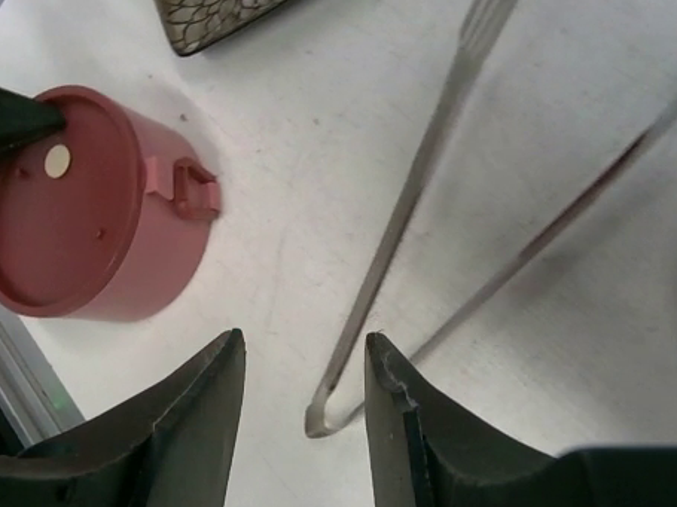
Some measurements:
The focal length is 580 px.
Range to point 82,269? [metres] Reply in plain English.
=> The depth of point 82,269 is 0.345m.
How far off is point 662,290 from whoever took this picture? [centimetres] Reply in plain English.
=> The z-distance from the camera to point 662,290 is 27.2cm.
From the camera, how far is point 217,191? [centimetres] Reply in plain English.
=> The depth of point 217,191 is 38.5cm.
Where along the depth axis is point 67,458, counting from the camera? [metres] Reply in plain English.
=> Point 67,458 has a depth from the camera of 0.068m.
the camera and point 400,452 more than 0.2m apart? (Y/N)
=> N
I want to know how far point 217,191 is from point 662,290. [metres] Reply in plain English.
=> A string stretched from point 217,191 to point 662,290 would measure 0.263m.
